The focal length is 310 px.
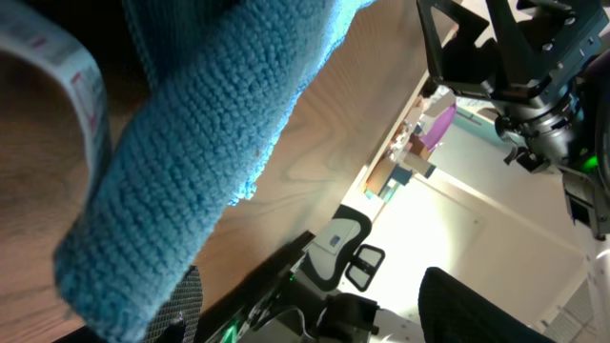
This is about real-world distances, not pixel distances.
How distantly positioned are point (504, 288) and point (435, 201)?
1.112m

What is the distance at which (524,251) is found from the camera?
3.219m

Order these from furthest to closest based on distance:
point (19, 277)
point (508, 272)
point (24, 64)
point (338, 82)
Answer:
point (508, 272), point (338, 82), point (19, 277), point (24, 64)

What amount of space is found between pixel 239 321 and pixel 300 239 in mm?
269

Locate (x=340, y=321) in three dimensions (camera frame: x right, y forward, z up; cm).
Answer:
(4.2, 38.3, -18.5)

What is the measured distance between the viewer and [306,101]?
0.742 ft

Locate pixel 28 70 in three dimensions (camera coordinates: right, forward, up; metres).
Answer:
(-0.059, 0.065, 0.022)

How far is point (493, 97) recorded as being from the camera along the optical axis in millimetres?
255

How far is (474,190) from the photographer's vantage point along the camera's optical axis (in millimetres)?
3361

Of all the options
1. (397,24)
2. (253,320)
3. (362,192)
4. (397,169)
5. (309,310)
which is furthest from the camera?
(397,169)

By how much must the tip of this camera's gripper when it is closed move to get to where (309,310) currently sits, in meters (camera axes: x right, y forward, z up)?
(0.004, 0.318, -0.151)

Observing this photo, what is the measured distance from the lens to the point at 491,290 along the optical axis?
10.566ft

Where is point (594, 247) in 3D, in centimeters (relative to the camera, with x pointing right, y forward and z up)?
(26.2, 28.0, -6.9)

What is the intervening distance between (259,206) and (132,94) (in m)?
0.185

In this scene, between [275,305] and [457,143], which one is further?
[457,143]

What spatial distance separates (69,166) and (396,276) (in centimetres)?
369.2

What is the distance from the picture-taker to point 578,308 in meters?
2.815

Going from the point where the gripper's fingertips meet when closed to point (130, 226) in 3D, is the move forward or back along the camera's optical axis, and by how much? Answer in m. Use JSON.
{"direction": "back", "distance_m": 0.041}

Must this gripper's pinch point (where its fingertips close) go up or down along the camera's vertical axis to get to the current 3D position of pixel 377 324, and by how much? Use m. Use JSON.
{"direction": "down", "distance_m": 0.159}

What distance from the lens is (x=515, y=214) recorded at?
3.277 meters

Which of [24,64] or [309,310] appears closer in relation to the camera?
[24,64]

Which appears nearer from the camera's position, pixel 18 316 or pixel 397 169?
pixel 18 316

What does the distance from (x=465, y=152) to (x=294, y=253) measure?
332.5cm

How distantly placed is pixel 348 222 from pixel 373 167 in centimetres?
74.3

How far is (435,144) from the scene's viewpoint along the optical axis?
192.1 cm

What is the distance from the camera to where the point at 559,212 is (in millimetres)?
3117

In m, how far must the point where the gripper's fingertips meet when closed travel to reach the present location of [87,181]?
0.074
